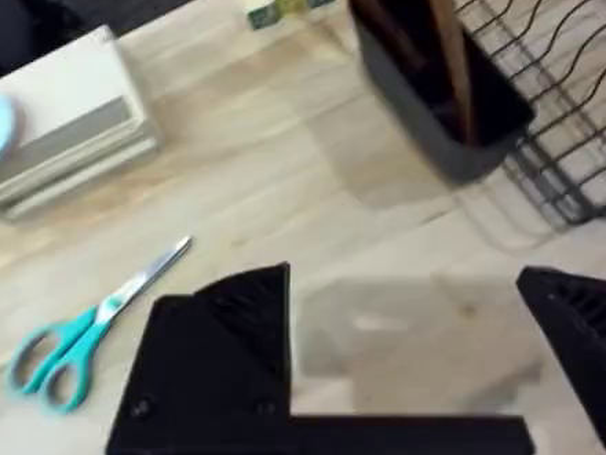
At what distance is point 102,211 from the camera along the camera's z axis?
1.588 ft

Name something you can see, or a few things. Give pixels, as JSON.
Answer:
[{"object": "brown wooden spoon handle", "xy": [451, 42]}]

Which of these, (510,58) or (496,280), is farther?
(510,58)

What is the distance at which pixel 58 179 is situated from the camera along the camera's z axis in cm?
48.8

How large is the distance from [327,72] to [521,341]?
0.974 ft

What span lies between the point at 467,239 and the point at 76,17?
160.9 centimetres

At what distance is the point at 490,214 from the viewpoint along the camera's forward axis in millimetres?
435

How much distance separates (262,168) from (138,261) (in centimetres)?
14.5

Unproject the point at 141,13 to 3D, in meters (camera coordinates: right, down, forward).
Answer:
(-0.512, -0.676, 1.590)

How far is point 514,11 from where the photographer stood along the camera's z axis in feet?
1.562

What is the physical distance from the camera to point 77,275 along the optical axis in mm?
472

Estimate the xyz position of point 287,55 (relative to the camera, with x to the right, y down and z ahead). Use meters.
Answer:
(-0.016, -0.169, 0.497)

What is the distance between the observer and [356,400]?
41.3 cm

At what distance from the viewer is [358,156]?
463 millimetres

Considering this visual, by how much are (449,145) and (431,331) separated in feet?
0.547

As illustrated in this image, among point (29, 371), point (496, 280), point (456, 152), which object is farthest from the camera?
point (29, 371)

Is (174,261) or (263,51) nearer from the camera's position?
(174,261)

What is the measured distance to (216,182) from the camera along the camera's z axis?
1.559ft
